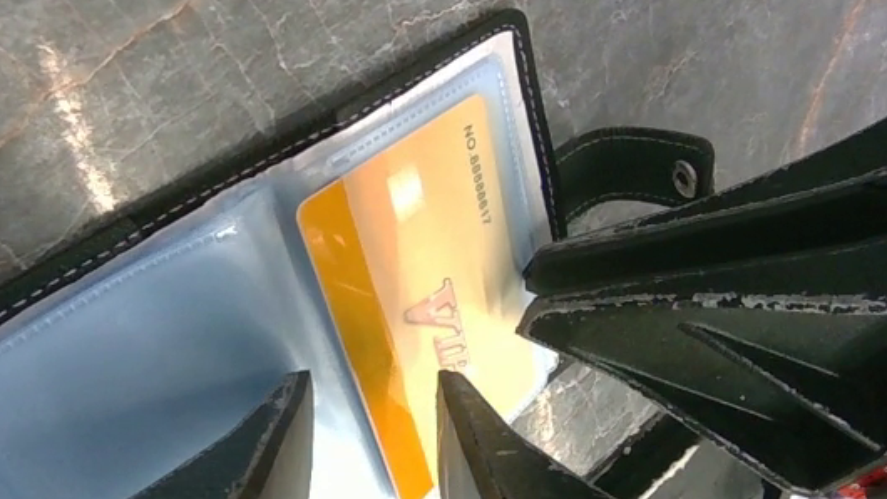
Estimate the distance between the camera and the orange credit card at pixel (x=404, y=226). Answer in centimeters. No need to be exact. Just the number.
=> 15
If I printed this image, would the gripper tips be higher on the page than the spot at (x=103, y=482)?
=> yes
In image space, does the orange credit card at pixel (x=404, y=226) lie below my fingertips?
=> no
